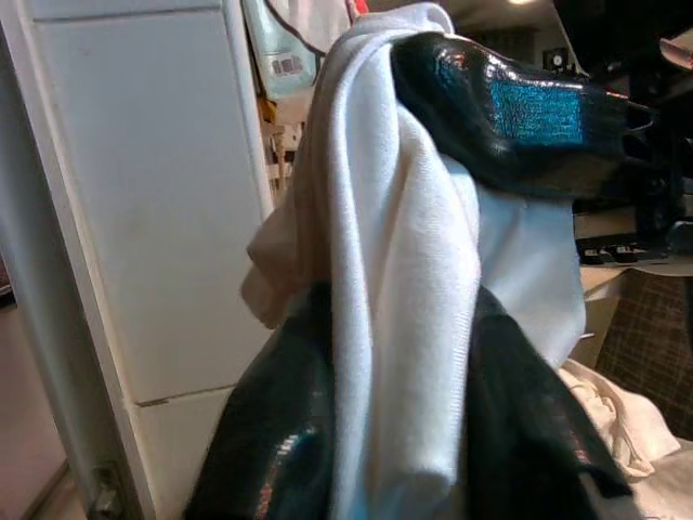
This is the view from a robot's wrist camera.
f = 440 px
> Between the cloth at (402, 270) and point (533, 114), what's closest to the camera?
cloth at (402, 270)
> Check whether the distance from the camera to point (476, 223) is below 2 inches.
no
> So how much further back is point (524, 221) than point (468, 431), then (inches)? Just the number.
1.6
